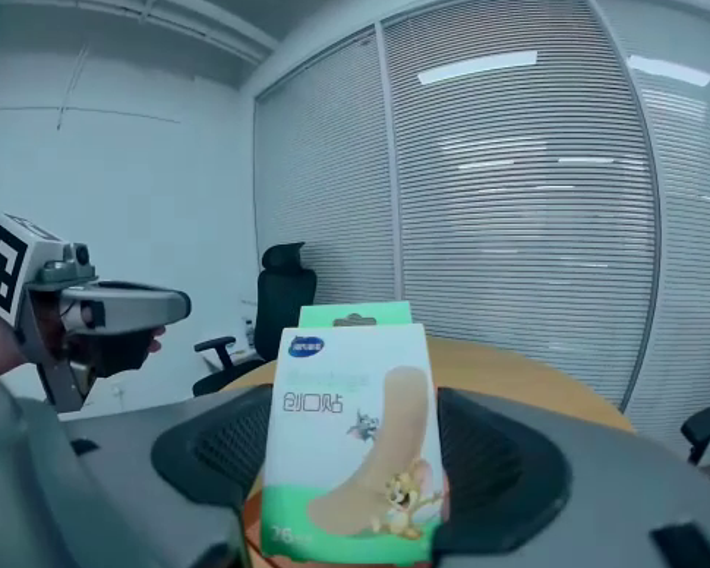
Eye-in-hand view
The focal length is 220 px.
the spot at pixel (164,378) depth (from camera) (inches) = 48.7
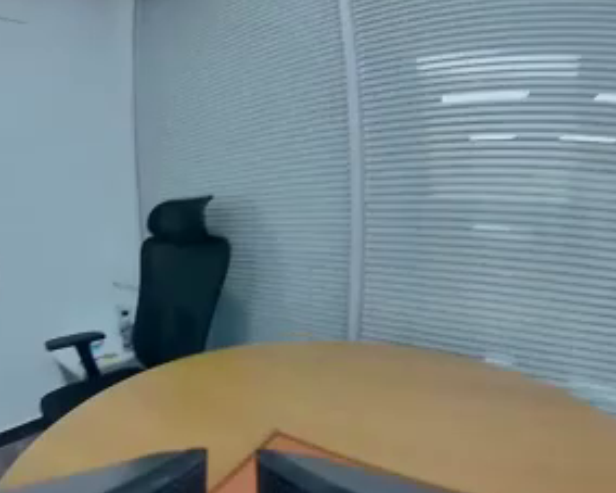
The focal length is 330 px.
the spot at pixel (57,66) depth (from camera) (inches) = 50.9
